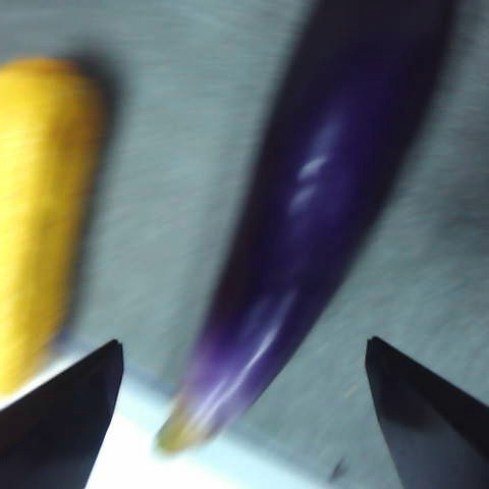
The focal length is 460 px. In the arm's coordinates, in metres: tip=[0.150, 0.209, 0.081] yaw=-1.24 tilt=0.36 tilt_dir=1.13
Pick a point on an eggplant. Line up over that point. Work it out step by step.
Eggplant: pixel (355, 94)
Spot straight below the gripper: (275, 313)
Offset right in the image ~ 0.023 m
Offset up in the image ~ 0.074 m
Image right, in the arm's axes = (cos(yaw), sin(yaw)) = (cos(-1.24), sin(-1.24)) = (0.325, -0.946)
Image up, in the arm's axes = (-sin(yaw), cos(yaw)) = (0.946, 0.325)
Move = offset right * image right + offset up * image up = 0.023 * (0.325, -0.946) + 0.074 * (0.946, 0.325) = (0.077, 0.002) m
Target = tip + move = (0.150, 0.209) + (0.077, 0.002) = (0.227, 0.211) m
Distance to move = sqrt(0.077**2 + 0.002**2) = 0.077 m
Lined up before the move (within 0.02 m)? 0.077 >= 0.02, so no
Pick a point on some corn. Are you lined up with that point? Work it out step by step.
Corn: pixel (26, 117)
Spot straight below the gripper: (275, 313)
Offset right in the image ~ -0.092 m
Offset up in the image ~ 0.068 m
Image right, in the arm's axes = (cos(yaw), sin(yaw)) = (cos(-1.24), sin(-1.24)) = (0.325, -0.946)
Image up, in the arm's axes = (-sin(yaw), cos(yaw)) = (0.946, 0.325)
Move = offset right * image right + offset up * image up = -0.092 * (0.325, -0.946) + 0.068 * (0.946, 0.325) = (0.034, 0.109) m
Target = tip + move = (0.150, 0.209) + (0.034, 0.109) = (0.184, 0.318) m
Distance to move = sqrt(0.034**2 + 0.109**2) = 0.114 m
Lined up (within 0.02 m)? 0.114 >= 0.02, so no
